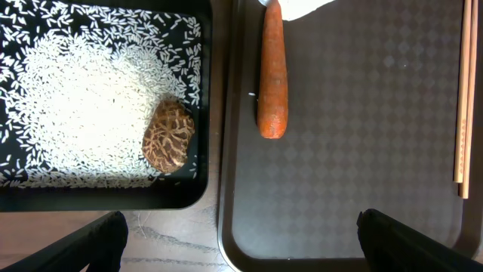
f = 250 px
**Question:** lateral delta fingertips to the brown tray near (361,157)
[A] left 13 centimetres
[B] right 13 centimetres
**Answer:** B

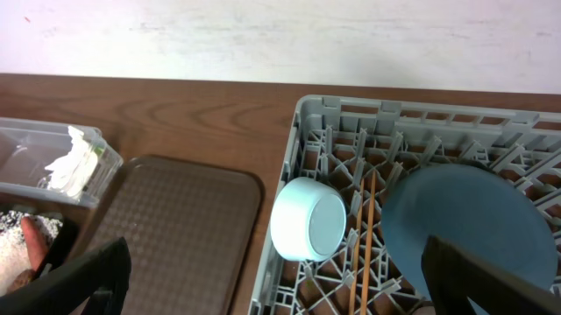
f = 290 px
**Question:** lateral delta fingertips to the chopstick near (359,215)
[A] left 13 centimetres
[B] right 13 centimetres
**Answer:** B

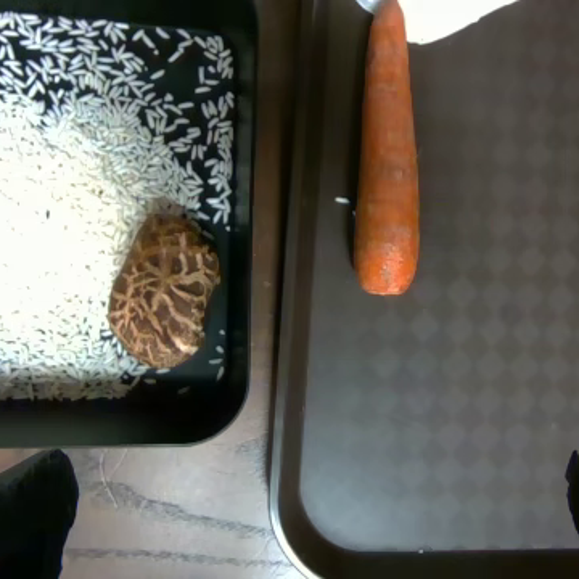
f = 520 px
**Question:** lateral delta fingertips to the black tray near (533,359)
[A] right 11 centimetres
[B] left 11 centimetres
**Answer:** A

